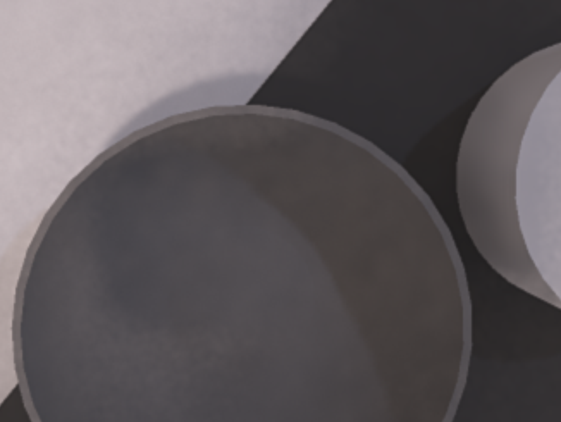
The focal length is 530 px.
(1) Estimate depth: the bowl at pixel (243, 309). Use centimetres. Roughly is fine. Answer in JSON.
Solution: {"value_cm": 23}
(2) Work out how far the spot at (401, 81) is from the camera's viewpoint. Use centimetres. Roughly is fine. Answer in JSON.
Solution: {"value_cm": 23}
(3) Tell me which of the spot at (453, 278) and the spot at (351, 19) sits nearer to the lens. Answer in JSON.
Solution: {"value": "spot at (453, 278)"}
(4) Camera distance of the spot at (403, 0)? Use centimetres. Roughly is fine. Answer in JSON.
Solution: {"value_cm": 22}
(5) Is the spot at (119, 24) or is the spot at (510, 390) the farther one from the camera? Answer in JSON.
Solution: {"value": "spot at (510, 390)"}
